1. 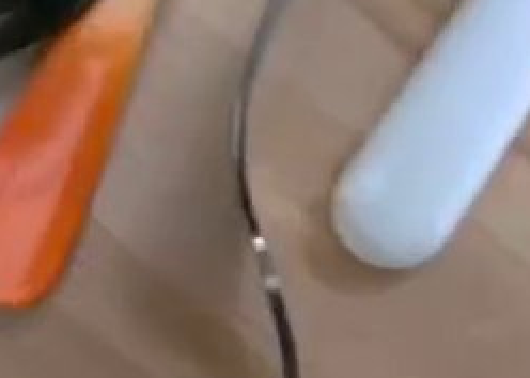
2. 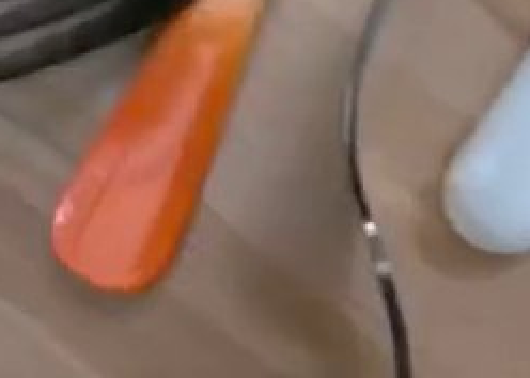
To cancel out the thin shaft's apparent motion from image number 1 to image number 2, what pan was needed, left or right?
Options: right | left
right
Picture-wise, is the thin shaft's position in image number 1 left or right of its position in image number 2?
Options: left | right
left
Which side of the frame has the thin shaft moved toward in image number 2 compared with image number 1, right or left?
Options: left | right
right
